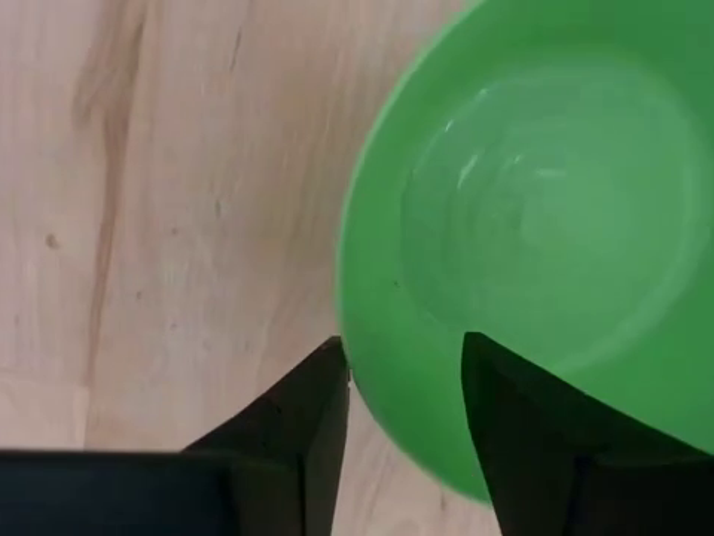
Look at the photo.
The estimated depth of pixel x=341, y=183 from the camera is 12.6 cm.
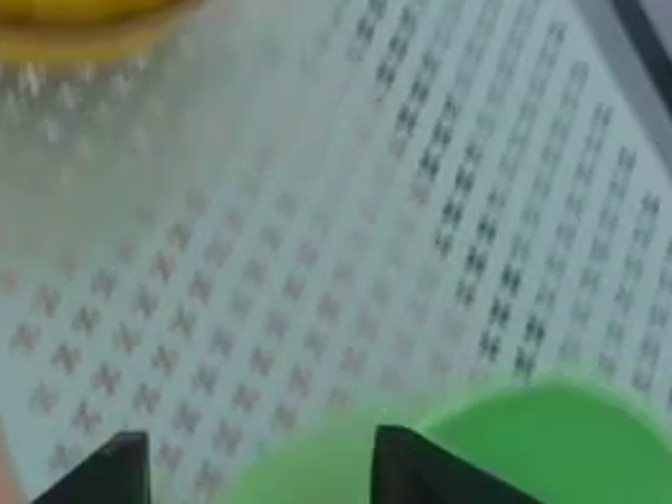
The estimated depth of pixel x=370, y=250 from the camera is 23.8 cm.
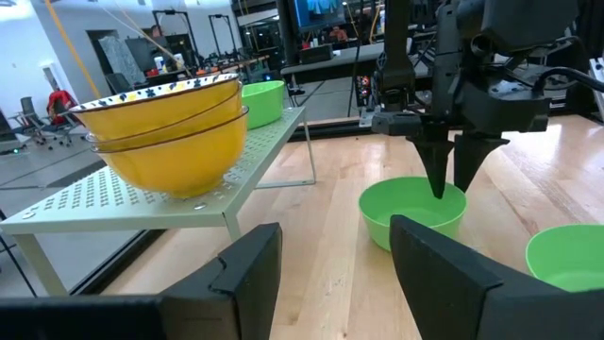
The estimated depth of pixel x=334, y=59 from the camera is 112.6 cm.
